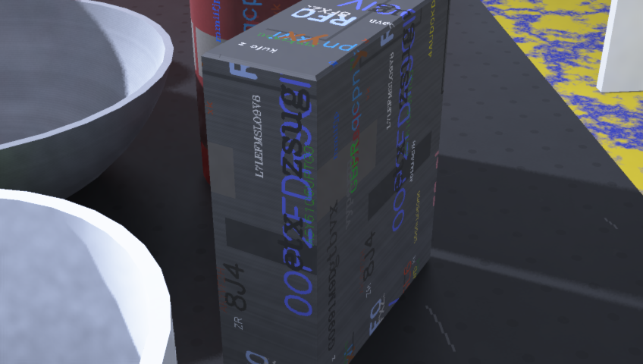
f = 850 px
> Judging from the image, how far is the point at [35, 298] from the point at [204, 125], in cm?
15.1 cm
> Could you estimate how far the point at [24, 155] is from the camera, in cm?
24.3 cm
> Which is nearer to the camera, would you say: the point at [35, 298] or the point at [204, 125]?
The point at [35, 298]
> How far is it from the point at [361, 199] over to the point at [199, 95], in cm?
11.3 cm
